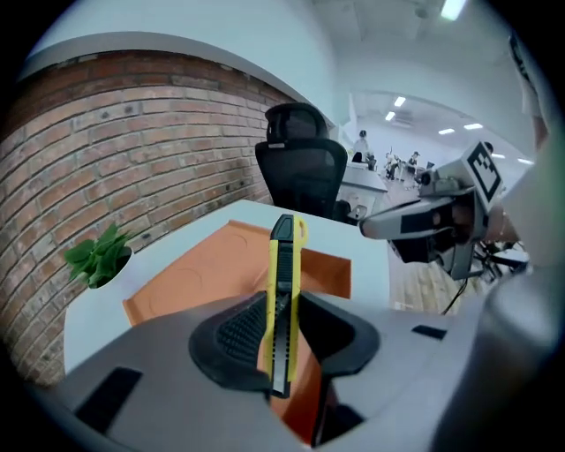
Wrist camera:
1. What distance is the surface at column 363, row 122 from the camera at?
That's 380.0 cm.
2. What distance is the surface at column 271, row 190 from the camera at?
That's 80.1 cm.
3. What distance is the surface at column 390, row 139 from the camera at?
That's 356.7 cm.
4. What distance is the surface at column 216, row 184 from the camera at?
That's 62.7 cm.
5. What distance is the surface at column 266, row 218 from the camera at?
That's 46.2 cm.
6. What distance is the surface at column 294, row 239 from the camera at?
That's 11.9 cm.
